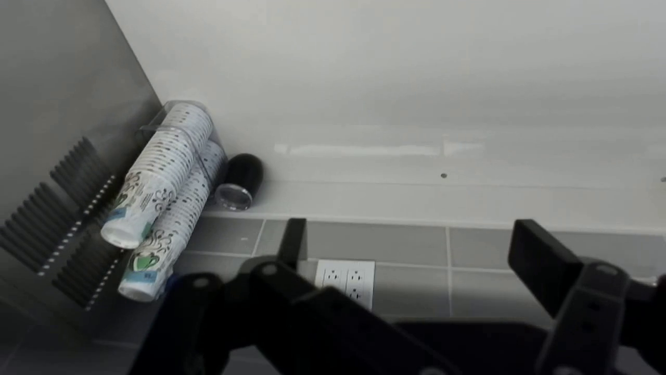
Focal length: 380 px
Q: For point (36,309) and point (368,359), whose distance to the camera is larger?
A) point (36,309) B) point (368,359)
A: A) point (36,309)
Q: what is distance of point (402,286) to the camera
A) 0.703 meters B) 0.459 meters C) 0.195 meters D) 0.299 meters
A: A) 0.703 meters
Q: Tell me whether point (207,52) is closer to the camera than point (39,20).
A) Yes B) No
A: B) No
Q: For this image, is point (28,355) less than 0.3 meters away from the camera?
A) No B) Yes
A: A) No
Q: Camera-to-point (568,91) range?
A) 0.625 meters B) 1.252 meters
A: A) 0.625 meters
